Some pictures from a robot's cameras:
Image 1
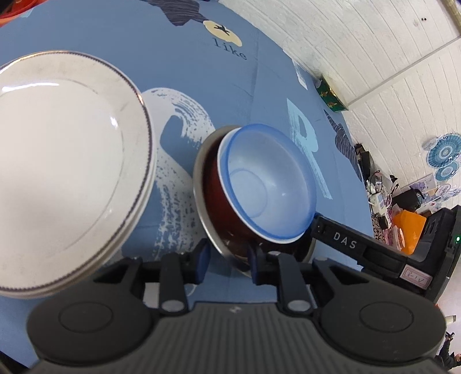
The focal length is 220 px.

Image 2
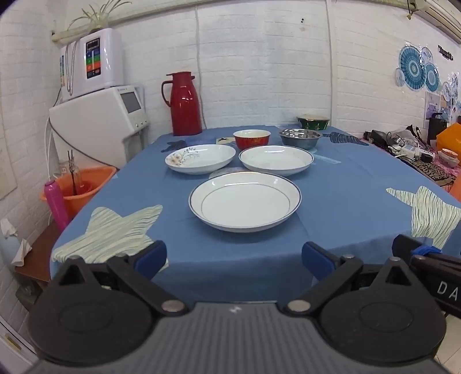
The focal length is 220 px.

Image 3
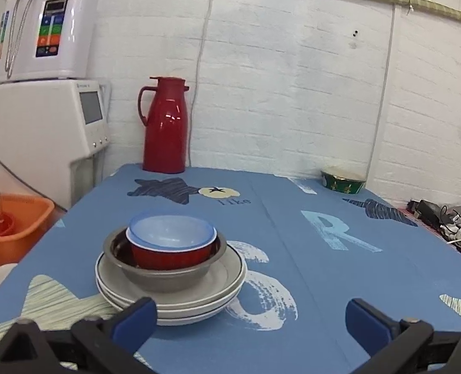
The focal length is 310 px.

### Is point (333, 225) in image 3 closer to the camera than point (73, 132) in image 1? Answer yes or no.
No

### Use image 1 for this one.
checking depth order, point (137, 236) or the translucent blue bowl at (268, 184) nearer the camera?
Point (137, 236)

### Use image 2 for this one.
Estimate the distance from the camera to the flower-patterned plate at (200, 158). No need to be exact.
58cm

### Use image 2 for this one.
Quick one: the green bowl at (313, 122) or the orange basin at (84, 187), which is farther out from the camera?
The green bowl

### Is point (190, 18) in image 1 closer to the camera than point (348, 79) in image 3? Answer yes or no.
Yes

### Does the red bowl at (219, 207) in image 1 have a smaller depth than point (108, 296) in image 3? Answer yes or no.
Yes

